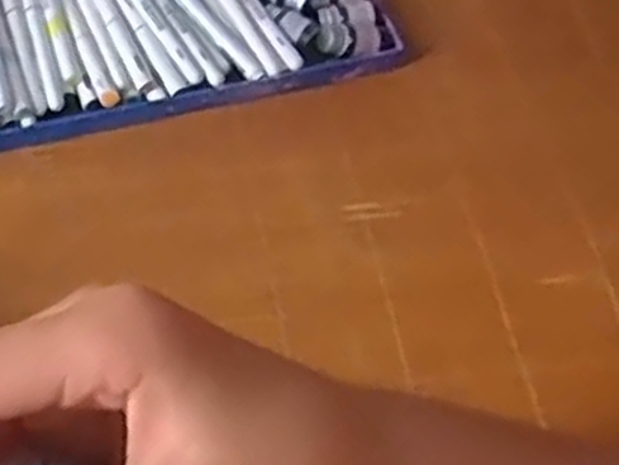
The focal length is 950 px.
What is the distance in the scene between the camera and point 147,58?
59.3 cm

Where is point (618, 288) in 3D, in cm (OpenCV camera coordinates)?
(16.1, 2.8, 56.2)

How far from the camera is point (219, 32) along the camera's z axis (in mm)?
609

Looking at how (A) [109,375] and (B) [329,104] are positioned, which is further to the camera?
(B) [329,104]

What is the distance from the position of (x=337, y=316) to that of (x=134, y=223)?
128 millimetres

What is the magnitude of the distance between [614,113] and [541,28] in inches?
2.95

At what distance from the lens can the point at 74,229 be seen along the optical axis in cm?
54.5

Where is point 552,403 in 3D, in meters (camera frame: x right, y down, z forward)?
(0.117, 0.084, 0.522)

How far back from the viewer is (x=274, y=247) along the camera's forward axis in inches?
21.90

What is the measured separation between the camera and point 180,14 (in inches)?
23.82

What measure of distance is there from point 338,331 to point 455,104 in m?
0.180

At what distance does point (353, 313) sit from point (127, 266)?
0.127 m

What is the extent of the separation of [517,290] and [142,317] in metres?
0.395

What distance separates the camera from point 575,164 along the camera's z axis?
612 millimetres

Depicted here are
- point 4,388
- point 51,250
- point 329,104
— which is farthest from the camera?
point 329,104

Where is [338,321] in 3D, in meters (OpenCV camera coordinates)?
(0.013, 0.047, 0.534)

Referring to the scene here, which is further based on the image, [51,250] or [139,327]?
[51,250]

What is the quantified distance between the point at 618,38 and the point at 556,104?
0.225ft

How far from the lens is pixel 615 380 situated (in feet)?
1.746

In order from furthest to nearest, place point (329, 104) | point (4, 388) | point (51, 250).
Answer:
point (329, 104) → point (51, 250) → point (4, 388)

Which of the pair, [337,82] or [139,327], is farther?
[337,82]

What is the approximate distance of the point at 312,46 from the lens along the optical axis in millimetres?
614

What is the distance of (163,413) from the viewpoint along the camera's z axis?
18.2 centimetres
